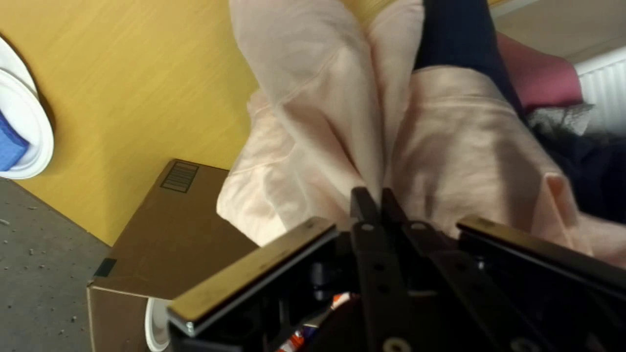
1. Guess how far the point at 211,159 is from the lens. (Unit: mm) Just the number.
590
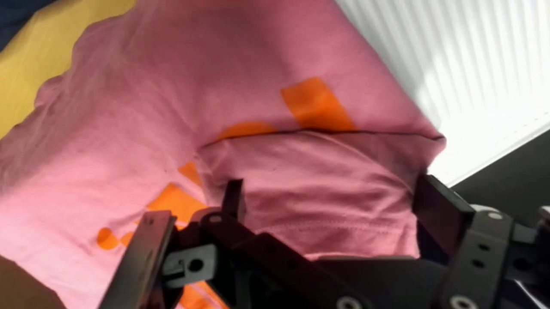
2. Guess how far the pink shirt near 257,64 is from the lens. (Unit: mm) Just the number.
131
